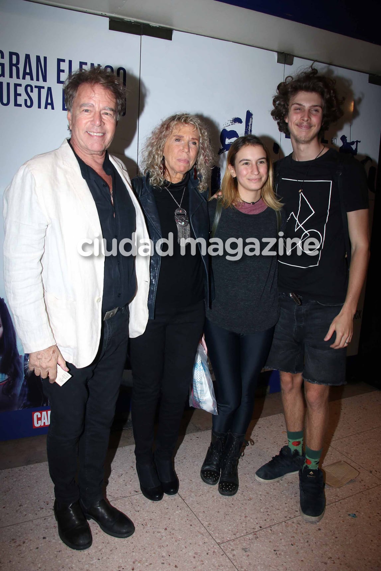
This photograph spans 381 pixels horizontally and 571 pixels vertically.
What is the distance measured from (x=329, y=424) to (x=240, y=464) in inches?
32.9

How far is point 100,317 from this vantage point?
5.41ft

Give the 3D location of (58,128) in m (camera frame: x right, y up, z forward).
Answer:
(-0.77, 0.92, 2.43)

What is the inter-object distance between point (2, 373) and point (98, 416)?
3.25 feet

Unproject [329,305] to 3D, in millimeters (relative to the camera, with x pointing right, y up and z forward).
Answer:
(689, -101, 2051)

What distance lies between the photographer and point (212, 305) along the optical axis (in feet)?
6.88

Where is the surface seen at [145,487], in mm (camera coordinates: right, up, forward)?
(-228, -1038, 2125)

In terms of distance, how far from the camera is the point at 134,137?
262cm

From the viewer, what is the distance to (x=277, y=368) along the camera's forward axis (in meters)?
2.27

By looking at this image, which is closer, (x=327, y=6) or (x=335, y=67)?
(x=327, y=6)

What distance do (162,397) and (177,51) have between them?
2.13 m

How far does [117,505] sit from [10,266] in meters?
1.33

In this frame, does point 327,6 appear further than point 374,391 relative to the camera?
No

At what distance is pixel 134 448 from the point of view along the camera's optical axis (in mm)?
2584

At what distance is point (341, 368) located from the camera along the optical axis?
209cm

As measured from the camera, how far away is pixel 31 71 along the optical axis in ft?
7.54

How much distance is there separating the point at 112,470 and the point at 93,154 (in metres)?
1.71

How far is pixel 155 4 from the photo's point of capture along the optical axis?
221 centimetres

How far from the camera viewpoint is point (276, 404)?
3.24m

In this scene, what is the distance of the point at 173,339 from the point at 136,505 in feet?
2.83

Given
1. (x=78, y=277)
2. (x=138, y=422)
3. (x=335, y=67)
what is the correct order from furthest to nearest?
(x=335, y=67)
(x=138, y=422)
(x=78, y=277)

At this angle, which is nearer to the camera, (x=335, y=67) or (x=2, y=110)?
(x=2, y=110)

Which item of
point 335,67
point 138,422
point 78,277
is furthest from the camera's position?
point 335,67
